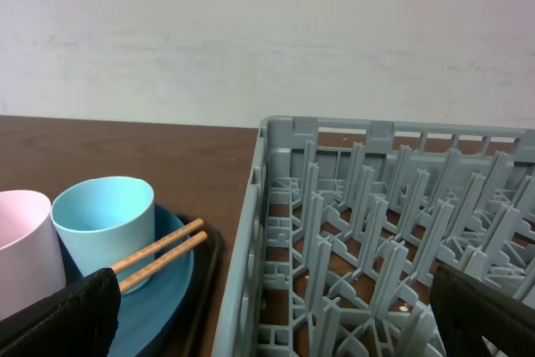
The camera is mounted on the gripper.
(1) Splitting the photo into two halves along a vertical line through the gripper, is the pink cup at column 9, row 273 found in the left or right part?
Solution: left
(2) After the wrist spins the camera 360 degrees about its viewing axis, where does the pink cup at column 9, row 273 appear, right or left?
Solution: left
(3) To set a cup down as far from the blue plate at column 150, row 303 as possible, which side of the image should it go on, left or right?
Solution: right
